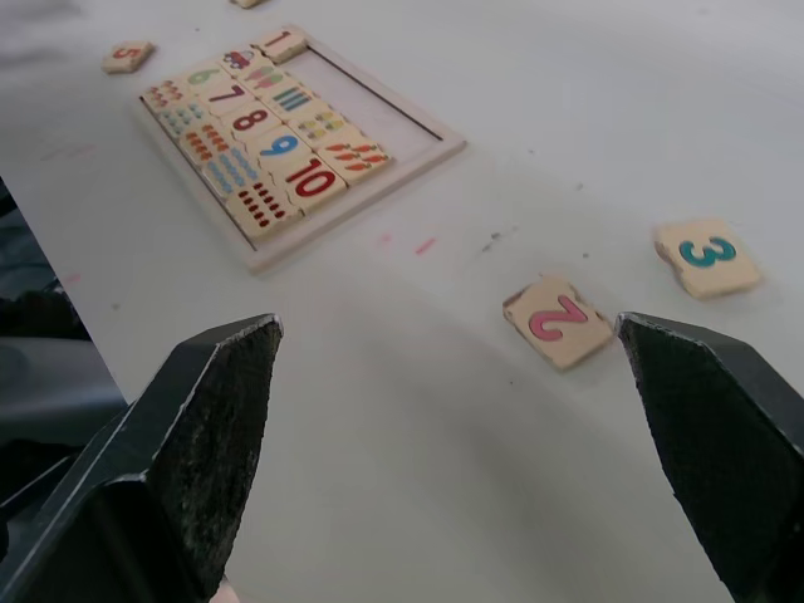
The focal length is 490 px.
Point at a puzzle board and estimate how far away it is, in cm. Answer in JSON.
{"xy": [297, 141], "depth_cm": 27.3}
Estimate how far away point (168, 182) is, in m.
0.28
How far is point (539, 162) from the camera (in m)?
0.24
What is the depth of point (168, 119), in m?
0.31
